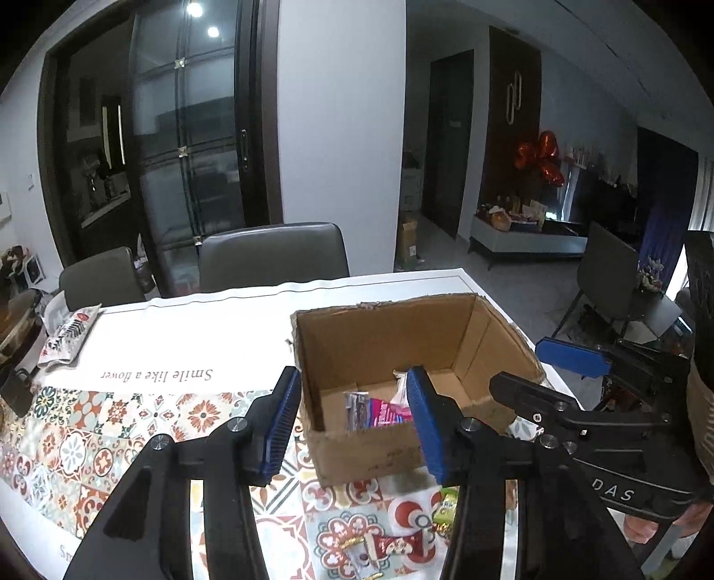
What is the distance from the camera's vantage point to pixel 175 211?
1197mm

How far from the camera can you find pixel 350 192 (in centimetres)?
126.7

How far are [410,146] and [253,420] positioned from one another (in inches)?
145.74

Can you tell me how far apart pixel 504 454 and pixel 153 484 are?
10.2 cm

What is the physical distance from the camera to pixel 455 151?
8.055 feet

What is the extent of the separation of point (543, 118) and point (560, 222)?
1160 millimetres

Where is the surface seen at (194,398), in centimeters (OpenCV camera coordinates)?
(-24.7, 14.7, 35.5)

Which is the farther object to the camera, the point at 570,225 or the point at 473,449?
the point at 570,225

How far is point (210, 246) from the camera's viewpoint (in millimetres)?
601

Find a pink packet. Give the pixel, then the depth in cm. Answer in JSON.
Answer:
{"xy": [388, 412], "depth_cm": 32.7}

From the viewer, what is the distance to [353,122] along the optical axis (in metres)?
1.059

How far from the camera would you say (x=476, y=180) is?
7.196ft

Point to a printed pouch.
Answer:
(67, 335)

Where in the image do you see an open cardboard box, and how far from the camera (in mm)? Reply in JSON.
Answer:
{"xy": [379, 339], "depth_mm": 334}

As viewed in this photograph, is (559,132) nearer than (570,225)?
Yes

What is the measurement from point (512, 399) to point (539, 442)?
6.4cm

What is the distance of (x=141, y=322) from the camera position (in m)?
0.493

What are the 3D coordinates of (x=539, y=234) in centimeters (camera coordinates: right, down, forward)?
(172.5, -63.9, 207.0)

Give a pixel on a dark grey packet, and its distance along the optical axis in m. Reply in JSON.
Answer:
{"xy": [357, 406], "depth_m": 0.329}

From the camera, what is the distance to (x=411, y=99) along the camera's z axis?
8.849ft

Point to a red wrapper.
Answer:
(388,547)

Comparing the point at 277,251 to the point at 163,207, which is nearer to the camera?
the point at 277,251

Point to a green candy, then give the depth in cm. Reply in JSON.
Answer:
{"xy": [446, 511], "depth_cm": 22.8}
